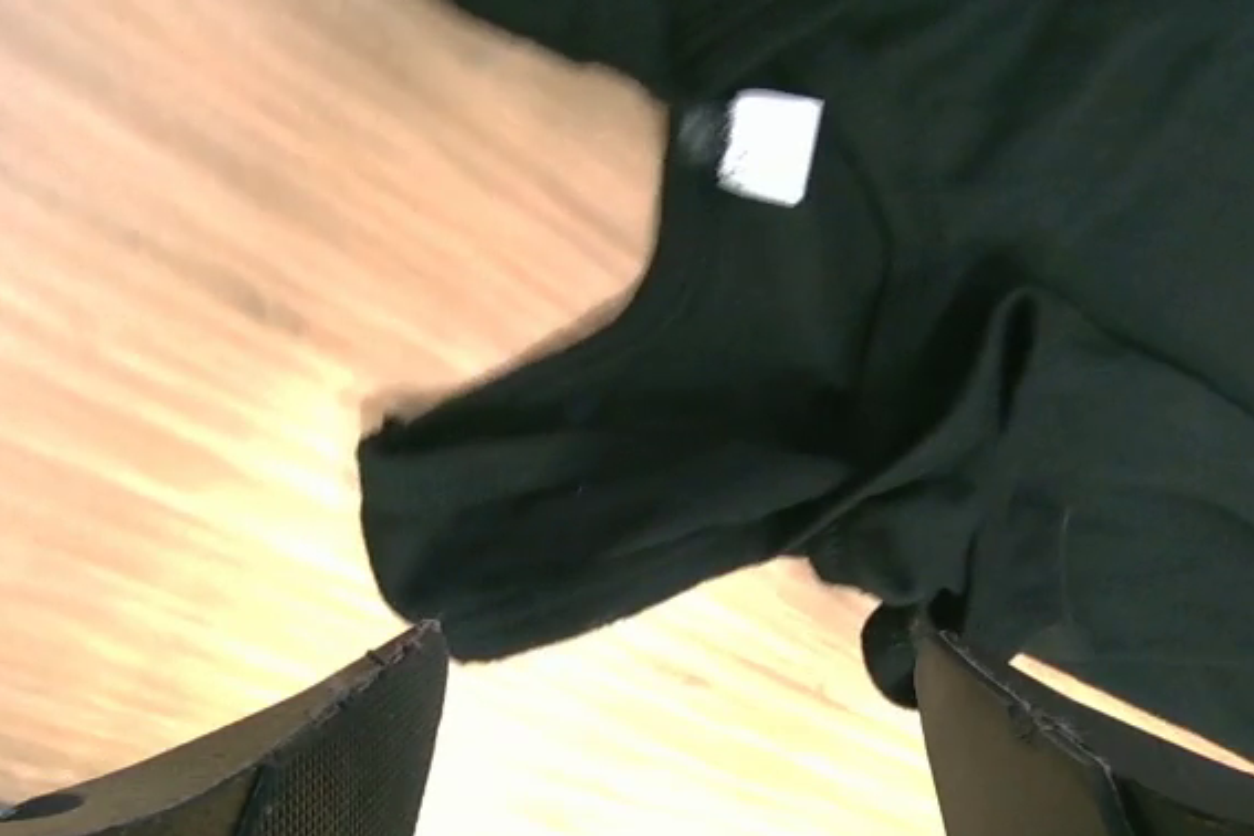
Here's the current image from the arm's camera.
Q1. To pick up the white neck tag at pixel (770, 149), how wide is it across?
A1. 0.8 inches

Q2. What's the distance to the white neck tag at pixel (770, 149) from the camera position?
A2. 7.6 inches

